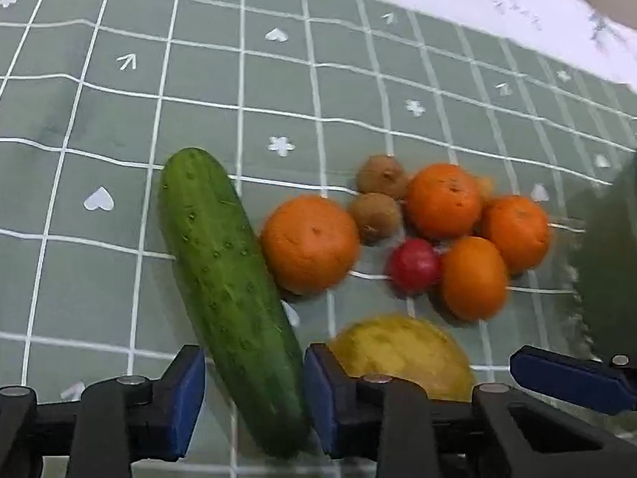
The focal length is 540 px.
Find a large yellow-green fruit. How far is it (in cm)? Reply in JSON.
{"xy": [394, 345], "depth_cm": 19.7}
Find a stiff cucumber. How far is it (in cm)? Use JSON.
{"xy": [226, 287], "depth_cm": 21.7}
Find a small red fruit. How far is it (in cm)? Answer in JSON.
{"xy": [414, 264], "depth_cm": 26.1}
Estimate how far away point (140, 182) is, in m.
0.27
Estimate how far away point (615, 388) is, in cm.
15.4
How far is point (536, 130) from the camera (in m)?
0.37
